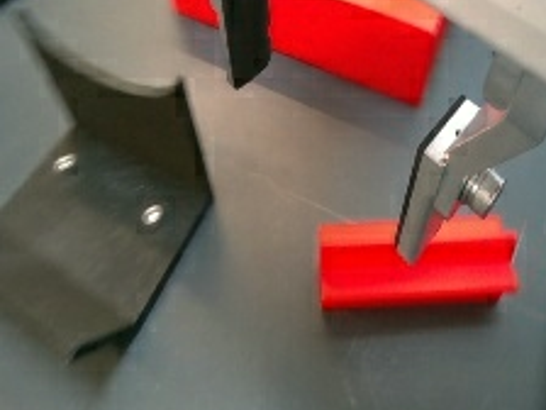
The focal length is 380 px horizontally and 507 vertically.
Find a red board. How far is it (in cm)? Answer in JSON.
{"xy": [469, 262], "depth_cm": 20.0}
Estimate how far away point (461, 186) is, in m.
0.106
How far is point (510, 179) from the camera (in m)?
0.252
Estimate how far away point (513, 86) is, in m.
0.088
